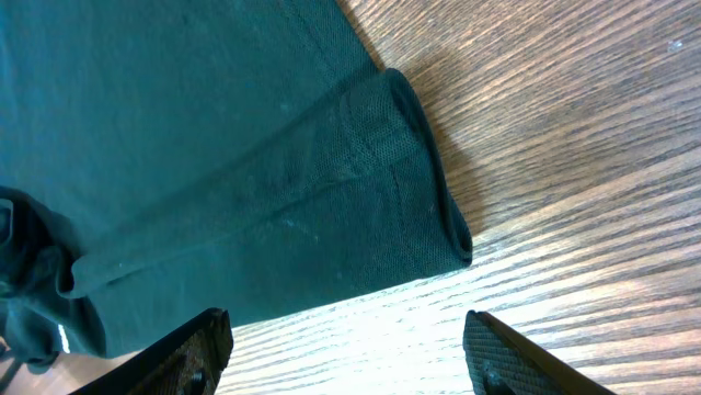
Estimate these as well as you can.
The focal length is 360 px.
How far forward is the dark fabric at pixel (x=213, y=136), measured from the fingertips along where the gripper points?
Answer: 102 mm
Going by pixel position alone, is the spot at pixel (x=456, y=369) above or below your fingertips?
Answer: below
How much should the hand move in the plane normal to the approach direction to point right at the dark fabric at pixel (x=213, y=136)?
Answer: 68 mm left / 25 mm up
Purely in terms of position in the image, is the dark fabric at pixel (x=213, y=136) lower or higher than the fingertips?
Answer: higher
